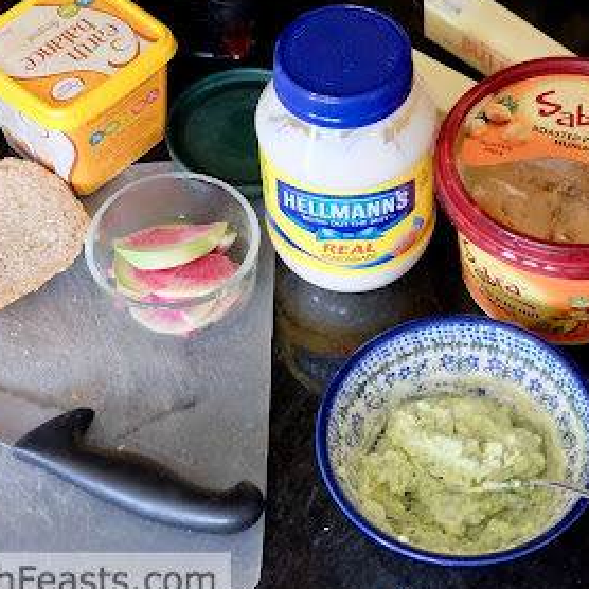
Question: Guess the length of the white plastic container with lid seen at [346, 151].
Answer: 148mm

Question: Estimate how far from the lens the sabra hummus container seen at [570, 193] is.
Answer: 1026mm

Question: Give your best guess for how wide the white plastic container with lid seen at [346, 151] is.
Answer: 90mm

